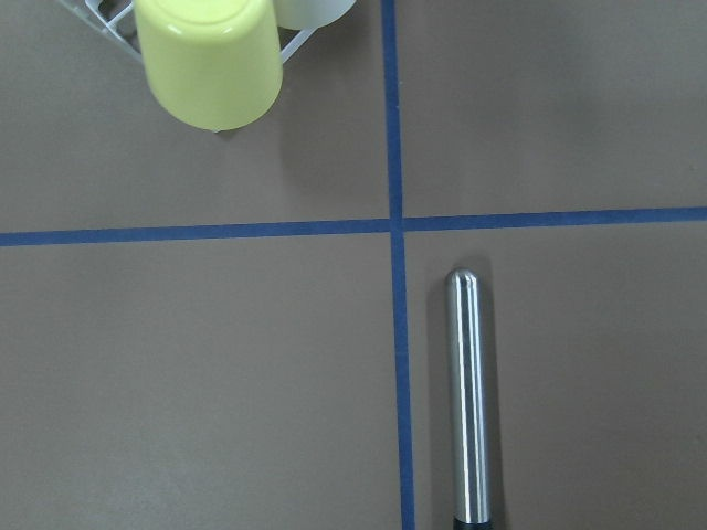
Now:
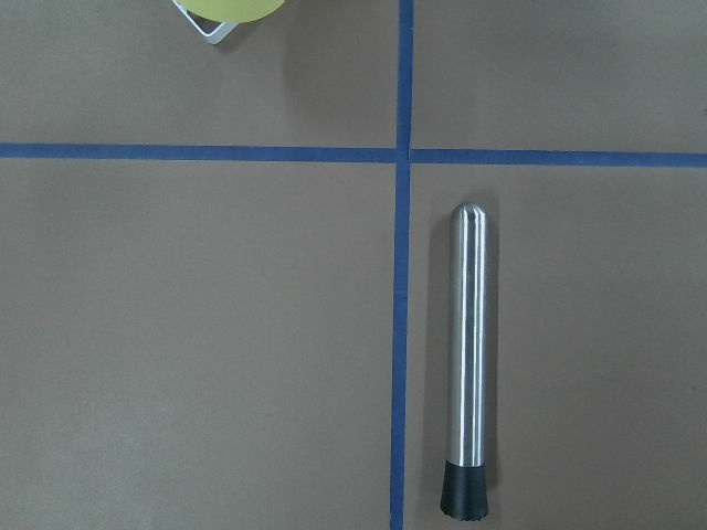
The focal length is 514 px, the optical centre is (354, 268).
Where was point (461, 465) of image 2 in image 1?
[468, 521]
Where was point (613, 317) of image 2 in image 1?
[611, 371]
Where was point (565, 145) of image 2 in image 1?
[552, 206]
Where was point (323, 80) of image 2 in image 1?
[317, 159]
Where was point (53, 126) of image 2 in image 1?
[75, 215]
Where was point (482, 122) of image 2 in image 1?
[470, 189]
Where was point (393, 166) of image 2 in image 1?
[388, 235]
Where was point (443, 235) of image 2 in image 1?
[439, 298]
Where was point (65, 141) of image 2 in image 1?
[87, 228]
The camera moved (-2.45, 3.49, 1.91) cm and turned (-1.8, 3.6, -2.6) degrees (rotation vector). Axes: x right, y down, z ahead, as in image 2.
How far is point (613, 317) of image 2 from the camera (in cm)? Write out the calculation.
Same point in image 1: (611, 371)
Lens distortion: small
Without the rotation = (611, 371) rotated by (1.8, -3.6, 2.6) degrees = (566, 362)
Disparity in x = 566 - 613 = -47 px
Pixels from centre = 566 - 354 = 212 px
Depth = (focal length · move right - pixels from centre · move ahead) / disparity = (514 · (-2.45) - 212 · 1.91) / (-47) = (-1259.3 - 404.92) / (-47) = -1664.22 / (-47) = 35.4 cm
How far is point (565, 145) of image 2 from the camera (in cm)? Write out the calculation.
Same point in image 1: (552, 206)
Lens distortion: small
Without the rotation = (552, 206) rotated by (1.8, -3.6, 2.6) degrees = (519, 199)
Disparity in y = 199 - 145 = 54 px
Pixels from centre = 199 - 268 = -69 px
Depth = (focal length · move down - pixels from centre · move ahead) / disparity = (514 · 3.49 - (-69) · 1.91) / 54 = (1793.86 - (-131.79)) / 54 = 1925.65 / 54 = 35.7 cm
